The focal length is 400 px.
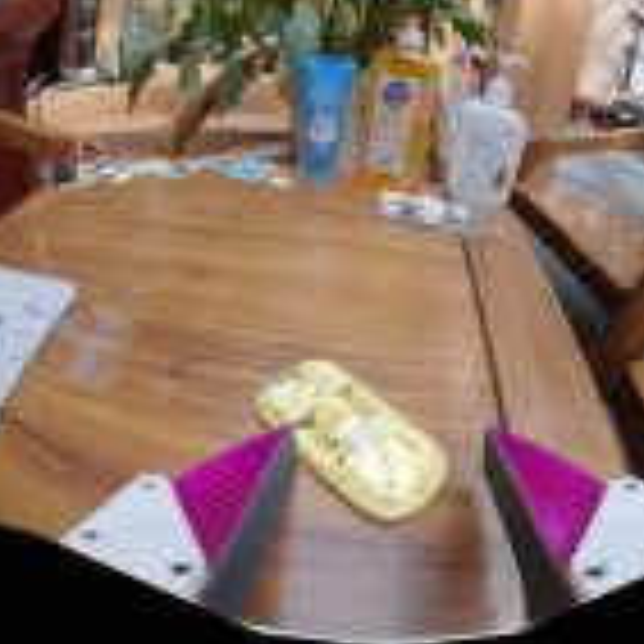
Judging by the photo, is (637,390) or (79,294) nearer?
(79,294)

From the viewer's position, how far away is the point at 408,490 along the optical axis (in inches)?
7.11

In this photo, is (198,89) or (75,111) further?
(75,111)

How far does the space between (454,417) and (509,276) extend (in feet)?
0.584

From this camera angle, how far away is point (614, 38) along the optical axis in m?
3.650

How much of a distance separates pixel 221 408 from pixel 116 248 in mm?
221

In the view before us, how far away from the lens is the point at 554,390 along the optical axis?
0.232 metres

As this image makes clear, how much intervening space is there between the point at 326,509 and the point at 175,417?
9.9cm

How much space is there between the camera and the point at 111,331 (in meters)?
0.263

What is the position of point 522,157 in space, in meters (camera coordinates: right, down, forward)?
(0.577, -0.480, 0.992)

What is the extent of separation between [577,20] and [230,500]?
1.718 meters

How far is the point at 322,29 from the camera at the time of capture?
697 mm

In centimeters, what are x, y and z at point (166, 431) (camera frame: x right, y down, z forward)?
(-8.9, 6.2, 20.8)

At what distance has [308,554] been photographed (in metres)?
0.161

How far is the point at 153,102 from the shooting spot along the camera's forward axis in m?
1.759

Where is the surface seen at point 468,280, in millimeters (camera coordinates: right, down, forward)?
(127, -35, 333)

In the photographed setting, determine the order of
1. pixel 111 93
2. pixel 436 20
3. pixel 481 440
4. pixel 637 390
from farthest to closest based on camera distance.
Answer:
1. pixel 111 93
2. pixel 436 20
3. pixel 637 390
4. pixel 481 440

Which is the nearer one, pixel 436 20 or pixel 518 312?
pixel 518 312

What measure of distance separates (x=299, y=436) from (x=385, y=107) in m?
0.370

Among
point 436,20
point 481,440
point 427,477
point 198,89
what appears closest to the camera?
point 427,477

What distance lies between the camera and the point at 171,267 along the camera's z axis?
0.327 metres

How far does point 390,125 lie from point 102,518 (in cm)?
45.2

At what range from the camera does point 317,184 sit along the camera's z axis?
0.476m
